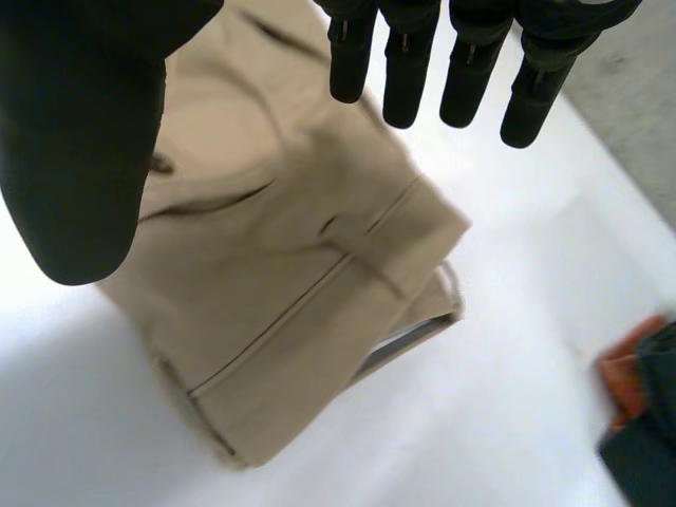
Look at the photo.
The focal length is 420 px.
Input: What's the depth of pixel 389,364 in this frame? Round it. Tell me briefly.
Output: In camera coordinates, pixel 389,364 has a depth of 10 inches.
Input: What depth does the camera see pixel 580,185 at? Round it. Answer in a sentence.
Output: From the viewpoint of this photo, pixel 580,185 is 19 inches away.
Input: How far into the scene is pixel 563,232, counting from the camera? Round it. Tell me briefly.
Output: Pixel 563,232 sits 17 inches from the camera.
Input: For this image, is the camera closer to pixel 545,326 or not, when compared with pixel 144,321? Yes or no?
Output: no
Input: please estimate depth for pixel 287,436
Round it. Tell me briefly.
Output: Measured from the camera, pixel 287,436 is 8 inches away.
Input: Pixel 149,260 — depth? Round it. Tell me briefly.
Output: The camera's distance to pixel 149,260 comes out to 8 inches.
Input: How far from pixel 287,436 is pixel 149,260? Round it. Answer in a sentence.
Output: The segment joining pixel 149,260 and pixel 287,436 has a length of 4 inches.
